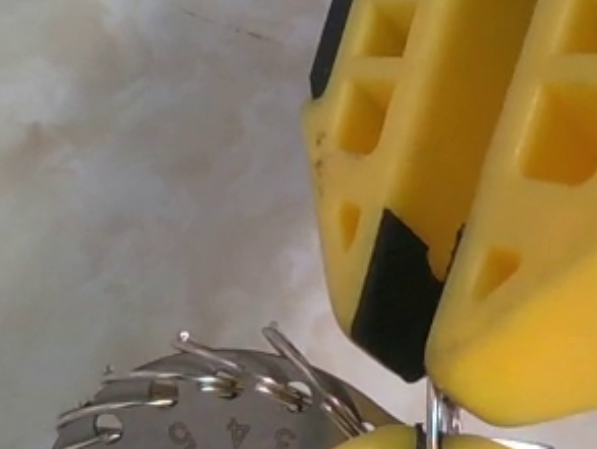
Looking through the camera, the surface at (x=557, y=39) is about 8cm away.
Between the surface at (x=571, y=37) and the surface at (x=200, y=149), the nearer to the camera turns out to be the surface at (x=571, y=37).
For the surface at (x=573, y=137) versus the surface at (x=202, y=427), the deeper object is the surface at (x=202, y=427).
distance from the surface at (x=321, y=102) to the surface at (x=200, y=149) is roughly 15cm
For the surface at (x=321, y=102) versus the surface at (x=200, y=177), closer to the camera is the surface at (x=321, y=102).
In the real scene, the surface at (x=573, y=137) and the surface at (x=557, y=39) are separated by 1cm, point to point.
